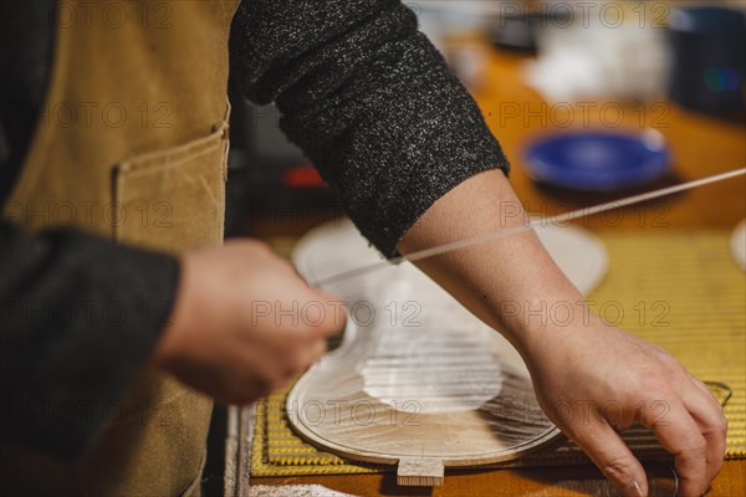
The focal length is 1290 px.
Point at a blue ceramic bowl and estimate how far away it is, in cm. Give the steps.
Location: (598, 159)
Edge pixels: (526, 162), (669, 158)
Size in the image = sqrt((669 - 526)**2 + (162 - 158)**2) = 143 px
Real size ~ 14.0 cm
Depth = focal length * real size / size in the image = 1290 * 14.0 / 143 = 126.3 cm
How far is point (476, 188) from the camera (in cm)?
84.2
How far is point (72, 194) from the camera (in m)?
0.715
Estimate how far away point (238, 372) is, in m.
0.681
